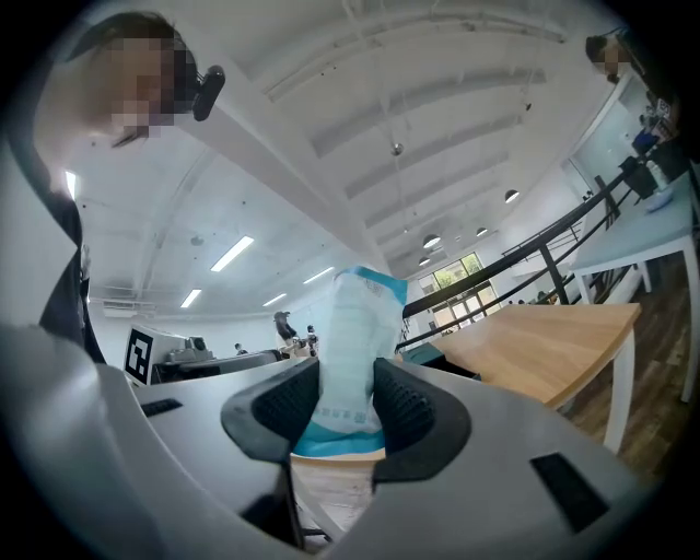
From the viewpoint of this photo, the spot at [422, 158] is 10.4 ft away.
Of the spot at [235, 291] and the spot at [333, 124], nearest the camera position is the spot at [333, 124].
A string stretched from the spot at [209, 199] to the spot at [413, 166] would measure 14.6 ft.
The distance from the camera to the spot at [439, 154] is 10.6 ft.
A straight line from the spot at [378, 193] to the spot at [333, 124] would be 7.4 ft long.
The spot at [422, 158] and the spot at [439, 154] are 1.9 ft apart.
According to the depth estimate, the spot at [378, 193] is 13.2 ft from the camera.
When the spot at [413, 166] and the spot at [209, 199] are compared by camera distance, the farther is the spot at [413, 166].
